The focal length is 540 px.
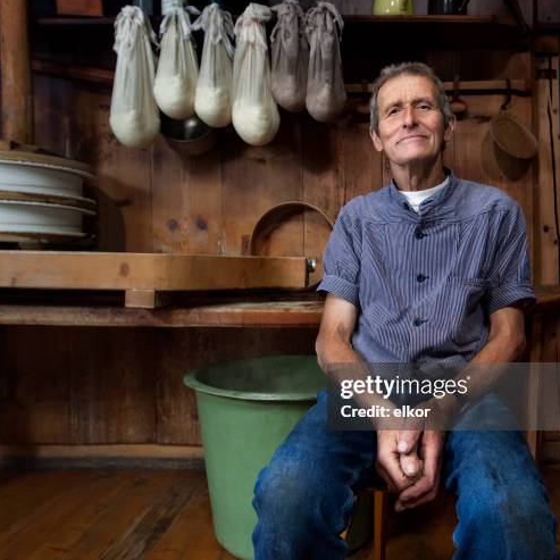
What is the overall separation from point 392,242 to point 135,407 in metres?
1.41

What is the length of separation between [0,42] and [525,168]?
1.94 meters

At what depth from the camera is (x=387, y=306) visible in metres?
1.21

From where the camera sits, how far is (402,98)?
4.05 ft

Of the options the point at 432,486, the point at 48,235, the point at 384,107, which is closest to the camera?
the point at 432,486

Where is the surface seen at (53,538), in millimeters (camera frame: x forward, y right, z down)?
(1595, -672, 770)

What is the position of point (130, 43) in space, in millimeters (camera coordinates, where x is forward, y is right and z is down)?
(1741, -484, -763)

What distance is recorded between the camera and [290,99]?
1793 mm

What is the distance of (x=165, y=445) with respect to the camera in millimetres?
2194

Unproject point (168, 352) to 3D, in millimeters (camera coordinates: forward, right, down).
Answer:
(2183, -450, 294)

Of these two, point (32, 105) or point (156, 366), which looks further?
point (156, 366)

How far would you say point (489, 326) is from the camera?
1228 millimetres

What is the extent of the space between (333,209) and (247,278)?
2.34ft

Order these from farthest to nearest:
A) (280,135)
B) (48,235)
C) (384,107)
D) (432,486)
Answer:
(280,135) > (48,235) > (384,107) > (432,486)

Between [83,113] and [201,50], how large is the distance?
0.56m

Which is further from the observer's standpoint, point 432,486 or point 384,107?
point 384,107

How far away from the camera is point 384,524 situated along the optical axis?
138 centimetres

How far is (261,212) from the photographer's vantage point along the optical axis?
6.96ft

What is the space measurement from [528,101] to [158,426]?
1.92 m

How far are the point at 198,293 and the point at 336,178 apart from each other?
853 millimetres

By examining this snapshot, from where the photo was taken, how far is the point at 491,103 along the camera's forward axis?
2.09 metres

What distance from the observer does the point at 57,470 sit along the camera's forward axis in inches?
84.6

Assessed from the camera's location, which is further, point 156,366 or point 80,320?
point 156,366
